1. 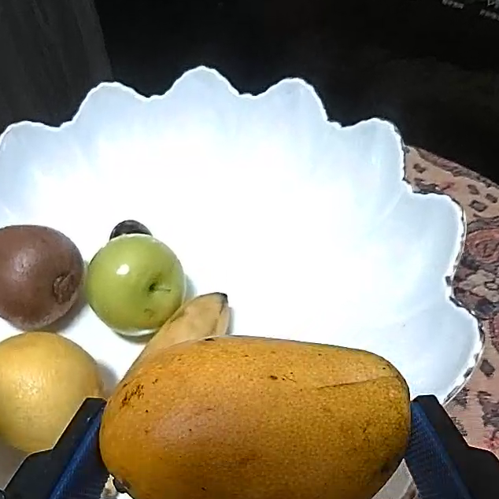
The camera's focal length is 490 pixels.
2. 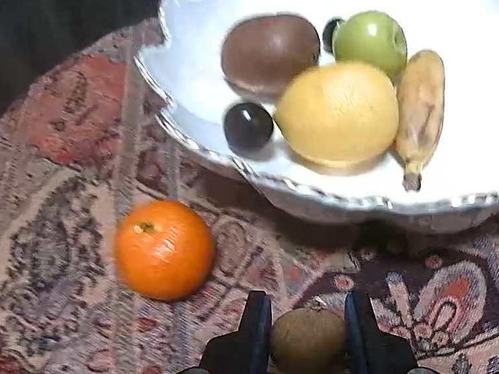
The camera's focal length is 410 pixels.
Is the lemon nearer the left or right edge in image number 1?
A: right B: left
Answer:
B
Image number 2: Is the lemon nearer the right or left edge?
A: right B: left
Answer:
A
